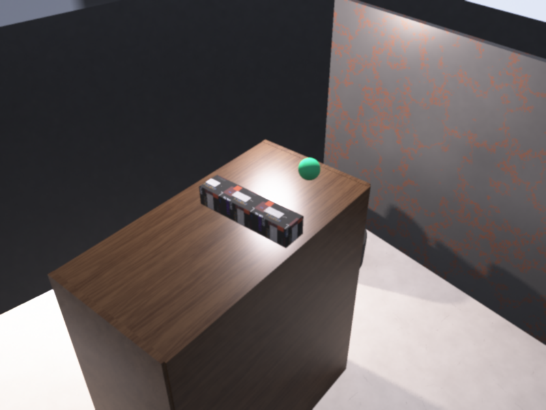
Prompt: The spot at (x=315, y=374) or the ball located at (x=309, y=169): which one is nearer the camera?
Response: ball located at (x=309, y=169)

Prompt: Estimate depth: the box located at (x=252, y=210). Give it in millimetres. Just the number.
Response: 835

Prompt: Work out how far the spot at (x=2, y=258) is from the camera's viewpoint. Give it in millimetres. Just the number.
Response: 2496

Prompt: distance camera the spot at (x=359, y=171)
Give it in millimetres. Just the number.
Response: 1917

